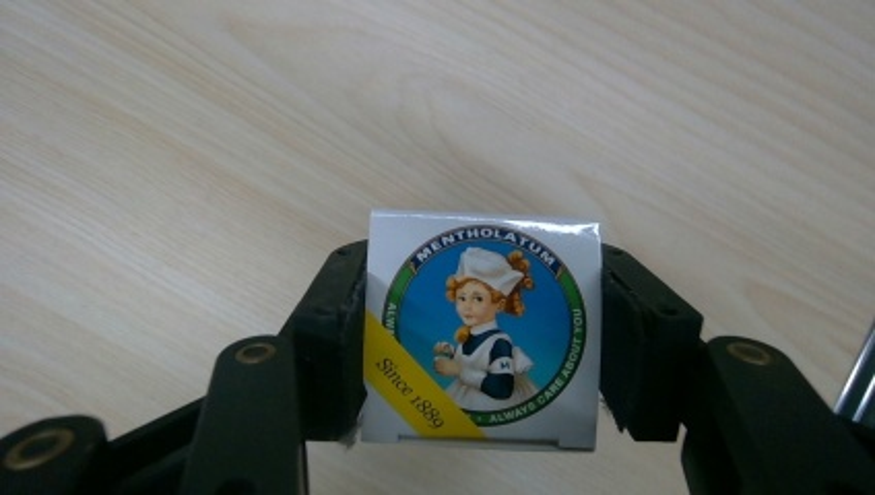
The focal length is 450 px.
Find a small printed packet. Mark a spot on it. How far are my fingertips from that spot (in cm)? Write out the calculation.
Where the fingertips would meet: pixel (472, 273), depth ≈ 11.2 cm
Small printed packet: pixel (483, 304), depth ≈ 8.5 cm
Forward = object depth - fingertip depth = 8.5 - 11.2 = -2.7 cm
Right of the fingertips ≈ 0.0 cm
Down from the fingertips ≈ 0.4 cm
Straight-line distance = √(forward² + right² + down²) = √((-2.7)² + 0.0² + 0.4²) = 2.7 cm
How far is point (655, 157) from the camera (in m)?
0.19
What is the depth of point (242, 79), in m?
0.18
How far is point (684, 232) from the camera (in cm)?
19.0
